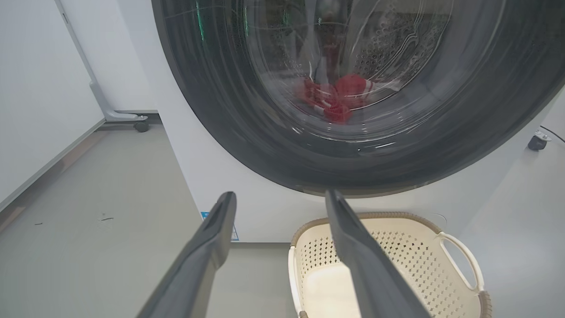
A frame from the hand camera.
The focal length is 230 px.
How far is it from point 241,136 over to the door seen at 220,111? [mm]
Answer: 42 mm
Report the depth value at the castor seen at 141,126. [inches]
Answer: 37.2 in
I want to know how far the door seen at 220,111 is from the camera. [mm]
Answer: 282 mm
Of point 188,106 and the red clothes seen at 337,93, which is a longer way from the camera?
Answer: The red clothes seen at 337,93
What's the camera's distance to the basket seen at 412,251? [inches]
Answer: 17.0 in
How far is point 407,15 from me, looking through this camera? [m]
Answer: 0.296 m
